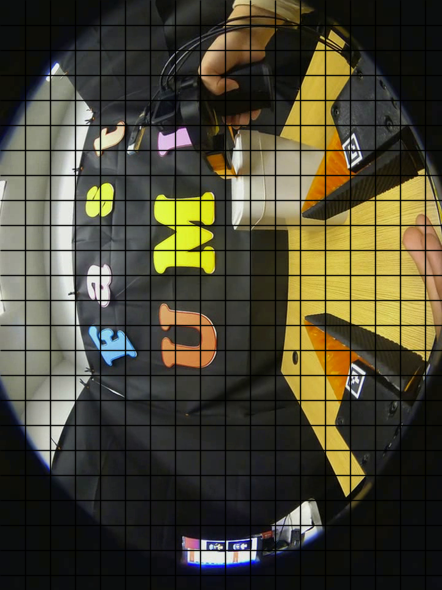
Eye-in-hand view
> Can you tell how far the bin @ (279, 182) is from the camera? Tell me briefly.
Roughly 27.8 cm from the viewpoint.
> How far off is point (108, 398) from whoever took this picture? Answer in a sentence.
It's 79.9 cm away.
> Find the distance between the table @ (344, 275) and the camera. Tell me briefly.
34.7 cm or so.
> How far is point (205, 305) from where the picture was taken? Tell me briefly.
79.0 cm.
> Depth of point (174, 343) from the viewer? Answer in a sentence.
That's 81.8 cm.
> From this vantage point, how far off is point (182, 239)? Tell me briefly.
76.2 cm.
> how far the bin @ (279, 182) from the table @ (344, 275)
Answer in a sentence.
It's about 25.4 cm.
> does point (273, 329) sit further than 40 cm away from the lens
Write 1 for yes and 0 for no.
1
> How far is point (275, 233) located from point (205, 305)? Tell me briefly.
Estimated: 42.9 cm.
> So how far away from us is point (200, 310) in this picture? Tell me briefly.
Somewhere near 79.5 cm.
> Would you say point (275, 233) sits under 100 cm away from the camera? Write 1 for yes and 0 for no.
1
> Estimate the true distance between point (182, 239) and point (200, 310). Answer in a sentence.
That's roughly 30.2 cm.
